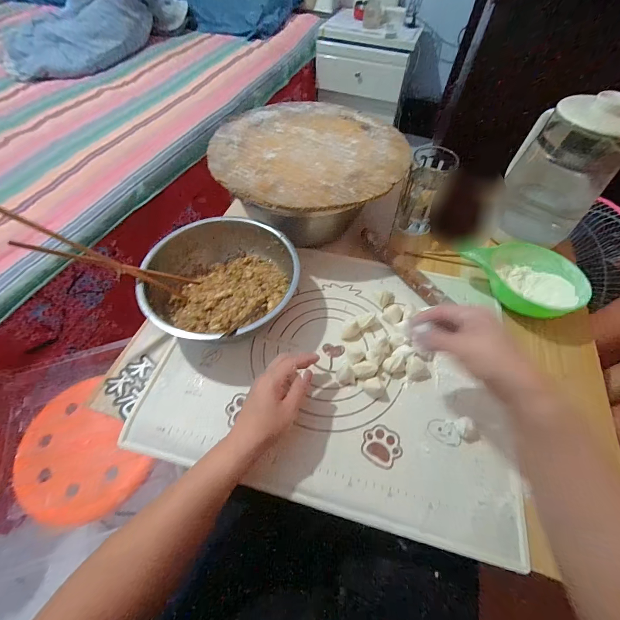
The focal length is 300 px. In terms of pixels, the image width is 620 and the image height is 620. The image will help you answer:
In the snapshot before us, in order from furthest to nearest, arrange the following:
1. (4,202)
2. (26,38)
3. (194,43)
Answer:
(194,43) → (26,38) → (4,202)

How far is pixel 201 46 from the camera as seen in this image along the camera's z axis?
1.232m

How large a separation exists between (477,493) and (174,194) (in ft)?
3.351

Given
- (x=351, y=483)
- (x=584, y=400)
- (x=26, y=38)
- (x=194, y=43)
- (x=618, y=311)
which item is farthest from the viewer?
(x=194, y=43)

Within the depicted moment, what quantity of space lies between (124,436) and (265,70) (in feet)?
4.503

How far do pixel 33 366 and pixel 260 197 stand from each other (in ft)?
2.060

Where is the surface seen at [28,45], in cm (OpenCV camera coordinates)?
(-96.2, -90.5, 102.4)

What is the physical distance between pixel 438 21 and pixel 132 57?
148.7cm

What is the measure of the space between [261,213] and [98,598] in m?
0.492

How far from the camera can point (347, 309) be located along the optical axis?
1.643 feet

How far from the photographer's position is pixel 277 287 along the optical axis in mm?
499

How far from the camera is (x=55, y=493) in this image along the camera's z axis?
21.34 inches

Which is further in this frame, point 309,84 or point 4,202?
point 309,84

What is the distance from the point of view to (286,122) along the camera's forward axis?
59.4cm

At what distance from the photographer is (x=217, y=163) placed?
510 mm

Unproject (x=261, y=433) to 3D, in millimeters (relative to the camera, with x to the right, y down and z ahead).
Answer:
(-52, 132, 320)

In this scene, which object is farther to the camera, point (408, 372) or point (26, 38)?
point (26, 38)

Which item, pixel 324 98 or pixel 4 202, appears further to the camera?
pixel 324 98

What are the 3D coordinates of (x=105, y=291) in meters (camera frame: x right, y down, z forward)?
(-0.530, -0.047, 0.777)

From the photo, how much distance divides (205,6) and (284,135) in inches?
53.67

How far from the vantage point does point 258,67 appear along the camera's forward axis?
1.191 metres

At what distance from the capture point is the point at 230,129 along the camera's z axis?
1.897ft

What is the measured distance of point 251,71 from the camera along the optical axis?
1.173 metres
